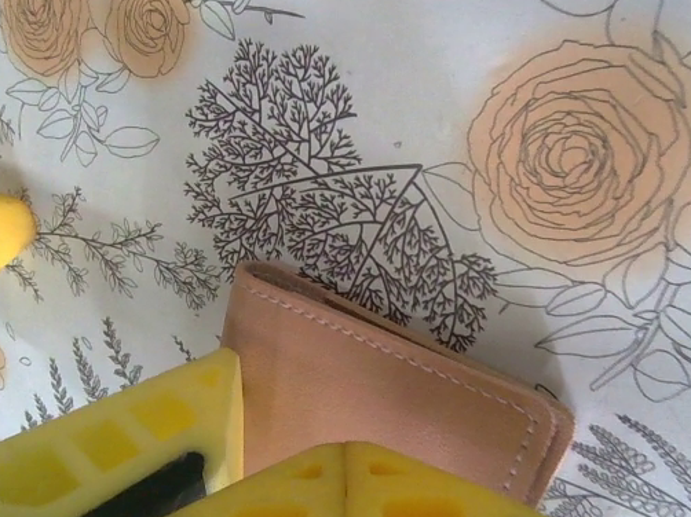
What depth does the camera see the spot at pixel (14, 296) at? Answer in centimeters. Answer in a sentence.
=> The spot at pixel (14, 296) sits 18.6 centimeters from the camera.
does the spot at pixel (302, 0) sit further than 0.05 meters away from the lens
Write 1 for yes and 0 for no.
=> 1
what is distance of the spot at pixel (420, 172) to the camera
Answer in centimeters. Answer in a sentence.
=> Looking through the camera, the spot at pixel (420, 172) is about 10.9 centimeters away.
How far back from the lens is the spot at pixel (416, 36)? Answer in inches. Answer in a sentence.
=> The camera sees the spot at pixel (416, 36) at a depth of 4.1 inches.
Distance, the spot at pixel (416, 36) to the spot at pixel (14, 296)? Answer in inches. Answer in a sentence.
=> Between the spot at pixel (416, 36) and the spot at pixel (14, 296), the distance is 6.5 inches.
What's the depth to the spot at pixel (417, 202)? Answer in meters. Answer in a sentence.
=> The distance from the camera to the spot at pixel (417, 202) is 0.111 meters.
